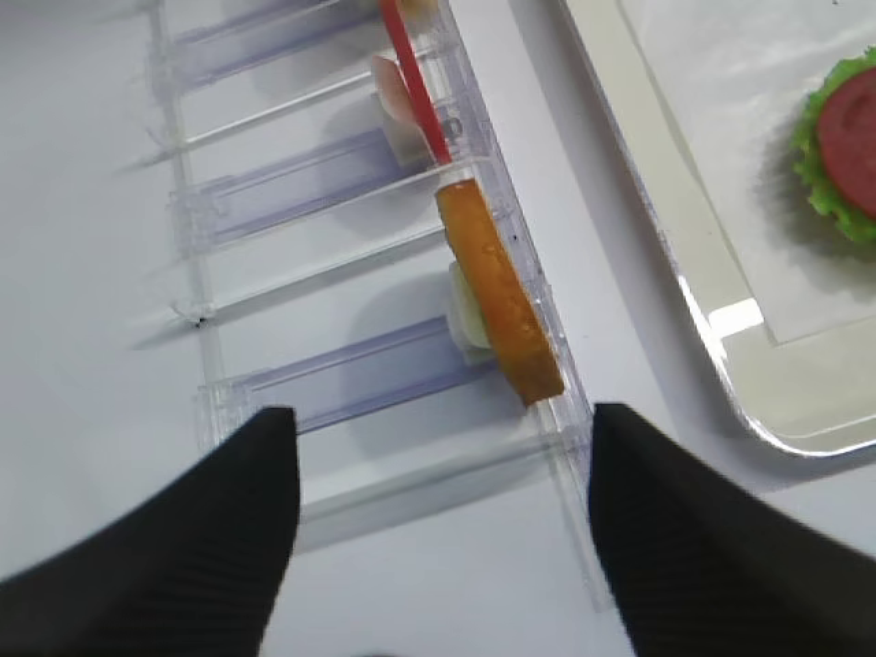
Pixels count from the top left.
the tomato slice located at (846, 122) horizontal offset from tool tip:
Right: 18 centimeters.
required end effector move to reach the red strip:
Left: 1 centimeter, up: 4 centimeters and forward: 20 centimeters.
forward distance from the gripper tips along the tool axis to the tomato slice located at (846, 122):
19 centimeters.
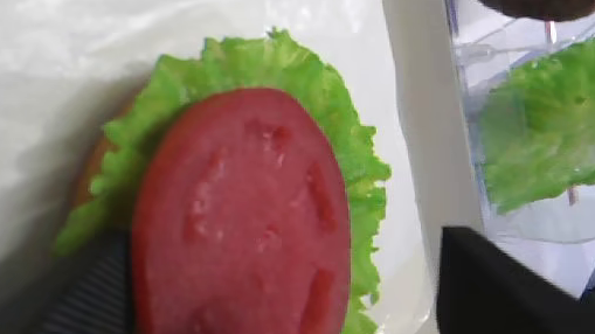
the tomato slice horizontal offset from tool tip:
Left: 1 centimeter.
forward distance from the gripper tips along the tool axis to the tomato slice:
2 centimeters.
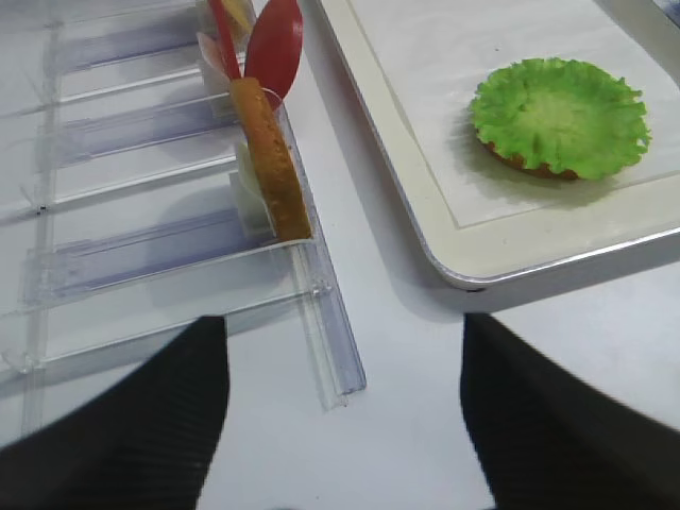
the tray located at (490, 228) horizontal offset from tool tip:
Right: 10 centimeters.
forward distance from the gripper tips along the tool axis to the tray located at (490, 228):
20 centimeters.
